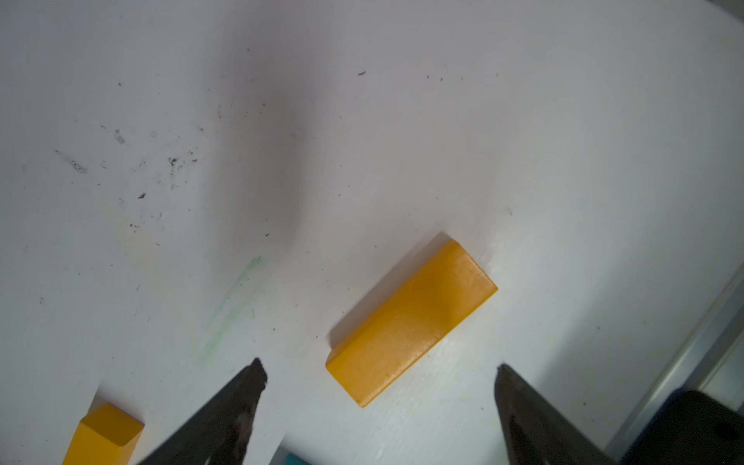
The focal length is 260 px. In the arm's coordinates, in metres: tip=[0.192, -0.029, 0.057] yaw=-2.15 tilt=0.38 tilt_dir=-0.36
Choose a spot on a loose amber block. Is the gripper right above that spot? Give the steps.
Loose amber block: pixel (410, 322)
Going straight down, the gripper lands at: (379, 327)
Gap right in the picture ≈ 0.016 m
Gap up in the picture ≈ 0.002 m
Picture right, in the arm's axes = (cos(yaw), sin(yaw)) = (cos(-2.15), sin(-2.15)) = (-0.547, -0.837)
Picture up, in the arm's axes = (-sin(yaw), cos(yaw)) = (0.837, -0.547)
Move = gap right · picture right + gap up · picture up = 0.016 · (-0.547, -0.837) + 0.002 · (0.837, -0.547) = (-0.007, -0.014) m
New position = tip + move = (0.192, -0.029) + (-0.007, -0.014) = (0.185, -0.043) m
Length of the move = √((-0.007)² + (-0.014)²) = 0.016 m
Lined up (within 0.02 m)? 0.016 < 0.02, so yes
